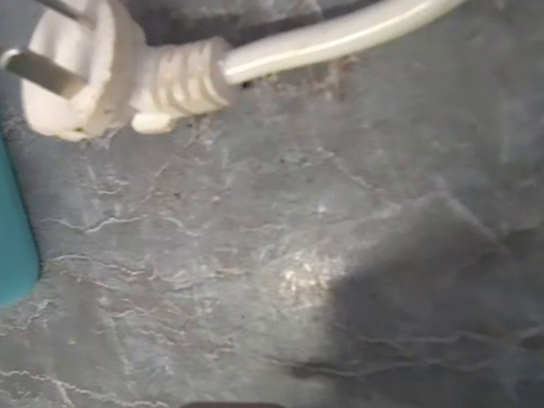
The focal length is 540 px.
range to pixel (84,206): 163mm
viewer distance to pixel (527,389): 106mm
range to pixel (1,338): 211mm
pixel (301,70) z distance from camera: 115mm
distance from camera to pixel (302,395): 134mm
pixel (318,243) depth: 122mm
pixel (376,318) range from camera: 119mm
